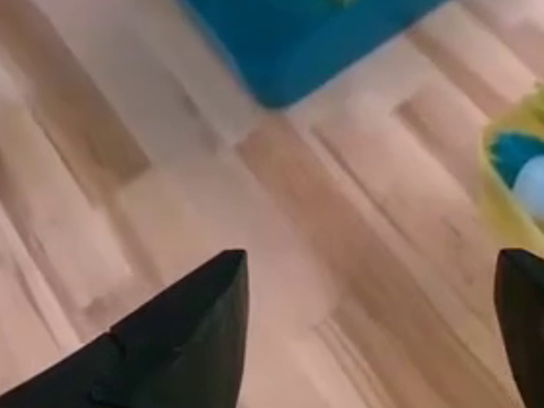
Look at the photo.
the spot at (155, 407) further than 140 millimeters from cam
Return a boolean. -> False
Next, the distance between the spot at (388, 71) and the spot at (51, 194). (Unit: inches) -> 8.8 inches
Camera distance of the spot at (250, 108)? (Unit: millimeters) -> 399 millimeters
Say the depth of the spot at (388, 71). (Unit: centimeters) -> 39.5 centimeters
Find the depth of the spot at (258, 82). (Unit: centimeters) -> 36.2 centimeters
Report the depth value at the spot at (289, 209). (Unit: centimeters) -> 37.1 centimeters
